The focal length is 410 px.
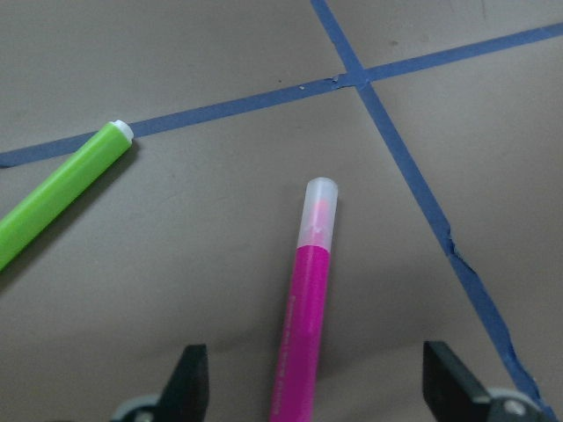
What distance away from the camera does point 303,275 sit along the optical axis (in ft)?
0.583

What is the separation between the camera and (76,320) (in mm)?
177

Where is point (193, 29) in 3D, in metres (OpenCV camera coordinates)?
(-0.056, -0.114, 0.255)

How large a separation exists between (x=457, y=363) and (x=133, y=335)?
5.04 inches

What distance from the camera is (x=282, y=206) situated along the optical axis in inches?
8.06

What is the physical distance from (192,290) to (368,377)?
8.5 centimetres

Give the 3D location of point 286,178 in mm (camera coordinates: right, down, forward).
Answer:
(2, -17, 212)

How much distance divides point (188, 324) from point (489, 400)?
118 millimetres

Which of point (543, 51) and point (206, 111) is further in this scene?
point (543, 51)

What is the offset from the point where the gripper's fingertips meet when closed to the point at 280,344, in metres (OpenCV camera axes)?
(-0.013, 0.000, 0.016)

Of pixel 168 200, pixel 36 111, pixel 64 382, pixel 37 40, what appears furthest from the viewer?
pixel 37 40

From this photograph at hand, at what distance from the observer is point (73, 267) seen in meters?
0.187

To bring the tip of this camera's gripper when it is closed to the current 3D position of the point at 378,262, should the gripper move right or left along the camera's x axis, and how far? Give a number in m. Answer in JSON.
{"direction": "right", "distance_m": 0.033}

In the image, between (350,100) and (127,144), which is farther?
(350,100)

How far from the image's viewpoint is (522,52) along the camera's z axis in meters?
0.258

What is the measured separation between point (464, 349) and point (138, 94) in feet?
0.693

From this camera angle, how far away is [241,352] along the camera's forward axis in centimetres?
17.4

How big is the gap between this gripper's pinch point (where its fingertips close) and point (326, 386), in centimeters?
1.9

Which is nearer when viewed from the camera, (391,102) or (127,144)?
(127,144)

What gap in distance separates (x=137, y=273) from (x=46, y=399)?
0.060m

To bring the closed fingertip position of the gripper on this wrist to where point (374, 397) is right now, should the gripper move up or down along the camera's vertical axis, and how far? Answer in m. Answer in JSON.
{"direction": "down", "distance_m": 0.019}

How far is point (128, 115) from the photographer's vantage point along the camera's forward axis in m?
0.225

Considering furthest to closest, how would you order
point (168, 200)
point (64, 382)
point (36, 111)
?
point (36, 111) → point (168, 200) → point (64, 382)

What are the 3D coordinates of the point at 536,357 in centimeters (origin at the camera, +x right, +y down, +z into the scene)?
(11.0, 6.4, 17.7)

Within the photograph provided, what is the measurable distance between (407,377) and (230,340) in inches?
3.02

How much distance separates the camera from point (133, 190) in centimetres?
20.5

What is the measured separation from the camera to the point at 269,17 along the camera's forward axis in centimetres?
26.3
